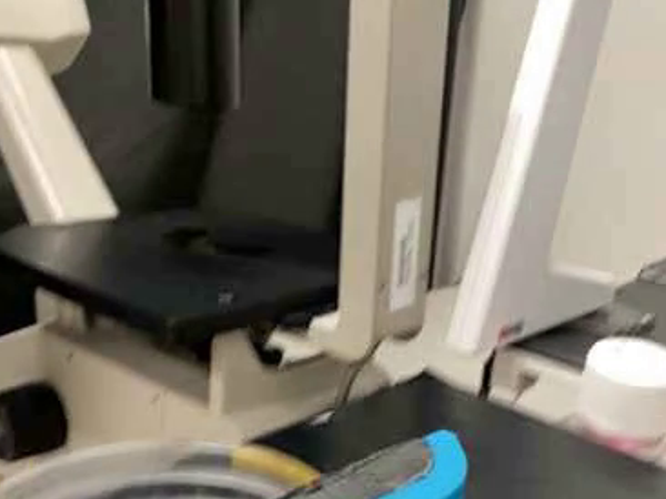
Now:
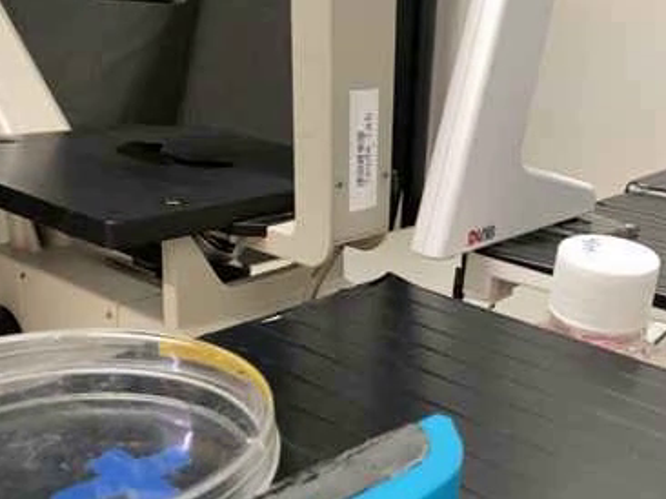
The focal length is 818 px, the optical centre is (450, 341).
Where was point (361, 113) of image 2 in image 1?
[405, 221]
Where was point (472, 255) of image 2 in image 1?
[500, 350]
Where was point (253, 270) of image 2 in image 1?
[289, 354]
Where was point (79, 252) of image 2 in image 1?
[124, 334]
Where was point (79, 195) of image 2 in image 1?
[131, 285]
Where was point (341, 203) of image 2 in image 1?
[383, 303]
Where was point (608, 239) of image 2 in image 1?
[636, 344]
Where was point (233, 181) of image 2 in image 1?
[276, 272]
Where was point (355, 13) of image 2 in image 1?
[401, 135]
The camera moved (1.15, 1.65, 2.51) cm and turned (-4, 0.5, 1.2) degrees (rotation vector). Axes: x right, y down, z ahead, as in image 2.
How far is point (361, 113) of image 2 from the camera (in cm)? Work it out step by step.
Same point in image 1: (405, 221)
Lens distortion: small
Corrected for the turn = (405, 221) rotated by (4, -0.5, -1.2) degrees = (394, 163)
Parallax in y = 163 - 113 = 50 px
Pixels from centre = 163 - 341 = -178 px
Depth = (focal length * move down - pixels from centre * move ahead) / parallax = (818 * 1.65 - (-178) * 2.51) / 50 = (1349.7 - (-446.78)) / 50 = 1796.48 / 50 = 35.9 cm
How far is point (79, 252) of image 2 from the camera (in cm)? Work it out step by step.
Same point in image 1: (124, 334)
Lens distortion: small
Corrected for the turn = (124, 334) rotated by (4, -0.5, -1.2) degrees = (114, 284)
Parallax in x = 114 - 79 = 35 px
Pixels from centre = 114 - 450 = -336 px
Depth = (focal length * move right - pixels from centre * move ahead) / parallax = (818 * 1.15 - (-336) * 2.51) / 35 = (940.7 - (-843.36)) / 35 = 1784.06 / 35 = 51.0 cm
